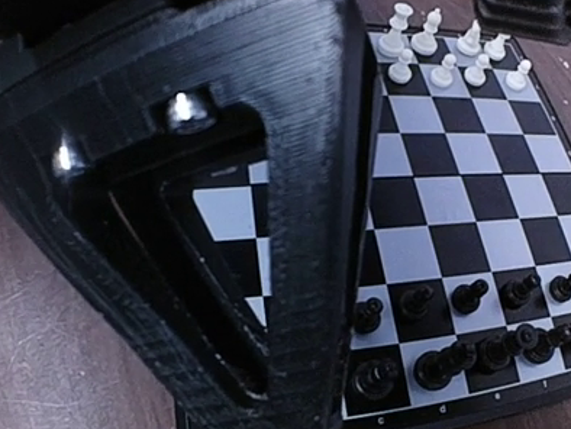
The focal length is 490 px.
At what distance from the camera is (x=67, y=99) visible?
6.4 cm

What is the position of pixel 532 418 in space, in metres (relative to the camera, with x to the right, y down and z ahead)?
(0.136, 0.112, 0.231)

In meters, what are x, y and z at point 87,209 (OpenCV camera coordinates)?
(-0.032, -0.001, 0.077)

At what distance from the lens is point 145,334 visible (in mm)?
77

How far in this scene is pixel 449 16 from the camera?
39.2cm

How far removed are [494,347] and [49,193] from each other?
0.717 ft

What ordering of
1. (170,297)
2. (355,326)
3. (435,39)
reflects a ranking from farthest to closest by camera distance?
(435,39) → (355,326) → (170,297)

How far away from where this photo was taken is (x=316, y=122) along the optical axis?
0.060m

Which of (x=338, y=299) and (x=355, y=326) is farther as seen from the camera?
(x=355, y=326)

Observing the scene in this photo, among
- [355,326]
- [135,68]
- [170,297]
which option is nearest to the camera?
[135,68]

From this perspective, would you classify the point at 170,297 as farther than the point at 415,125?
No

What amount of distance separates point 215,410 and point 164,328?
0.017m

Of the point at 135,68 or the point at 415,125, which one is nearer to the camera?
the point at 135,68

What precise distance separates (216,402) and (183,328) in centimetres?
1.4

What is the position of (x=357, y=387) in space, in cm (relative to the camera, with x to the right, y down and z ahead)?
(3.2, 7.9, 21.3)

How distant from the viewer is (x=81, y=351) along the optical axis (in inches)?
8.99

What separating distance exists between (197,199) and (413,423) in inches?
6.20

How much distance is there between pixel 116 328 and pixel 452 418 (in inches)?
7.52

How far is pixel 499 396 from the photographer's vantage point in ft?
0.724

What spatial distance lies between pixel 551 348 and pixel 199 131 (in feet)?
0.743

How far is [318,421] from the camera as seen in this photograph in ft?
0.244

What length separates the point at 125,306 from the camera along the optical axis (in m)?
0.076

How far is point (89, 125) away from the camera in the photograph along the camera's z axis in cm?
6.6
